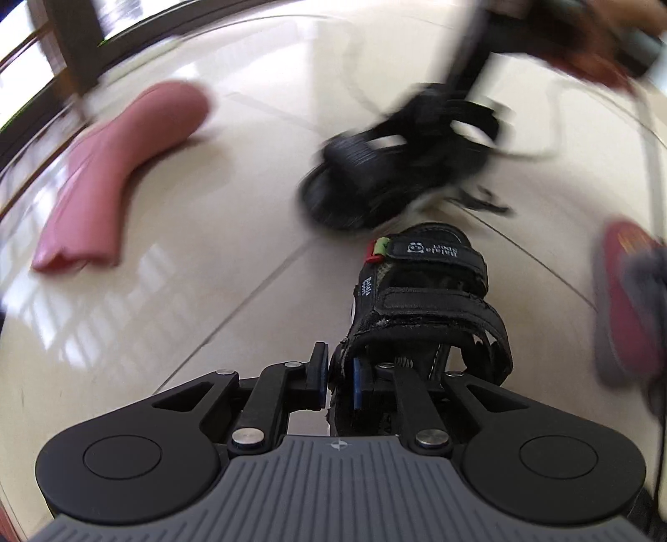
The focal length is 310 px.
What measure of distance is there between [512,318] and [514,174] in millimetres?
177

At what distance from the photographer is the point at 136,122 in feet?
0.859

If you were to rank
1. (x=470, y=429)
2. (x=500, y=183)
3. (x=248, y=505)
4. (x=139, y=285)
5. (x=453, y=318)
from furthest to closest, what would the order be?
(x=500, y=183)
(x=139, y=285)
(x=453, y=318)
(x=470, y=429)
(x=248, y=505)

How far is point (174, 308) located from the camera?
0.230 m

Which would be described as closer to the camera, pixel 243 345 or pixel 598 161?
pixel 243 345

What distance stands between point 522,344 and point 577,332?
0.064 m

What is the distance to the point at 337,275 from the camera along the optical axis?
0.794 feet

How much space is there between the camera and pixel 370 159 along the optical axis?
0.684ft

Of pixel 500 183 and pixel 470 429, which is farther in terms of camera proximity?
pixel 500 183

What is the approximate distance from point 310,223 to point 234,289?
8.6 centimetres

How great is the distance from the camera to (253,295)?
235 mm

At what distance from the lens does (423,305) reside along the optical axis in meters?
0.116

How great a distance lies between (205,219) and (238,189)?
0.146 ft

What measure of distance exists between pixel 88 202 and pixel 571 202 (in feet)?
1.726

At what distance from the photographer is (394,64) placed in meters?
0.436

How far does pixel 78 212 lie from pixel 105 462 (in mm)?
309

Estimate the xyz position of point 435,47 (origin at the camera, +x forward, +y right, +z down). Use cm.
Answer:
(49.3, 19.5, -46.3)

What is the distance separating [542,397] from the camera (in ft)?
0.610

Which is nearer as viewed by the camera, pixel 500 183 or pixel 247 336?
pixel 247 336

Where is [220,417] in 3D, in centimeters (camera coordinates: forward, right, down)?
(7.2, -3.2, 3.8)

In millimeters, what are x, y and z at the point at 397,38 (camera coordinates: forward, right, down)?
(515, 119, -498)

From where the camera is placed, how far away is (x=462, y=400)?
0.073m

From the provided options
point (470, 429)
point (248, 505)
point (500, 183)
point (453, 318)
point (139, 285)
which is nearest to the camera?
point (248, 505)
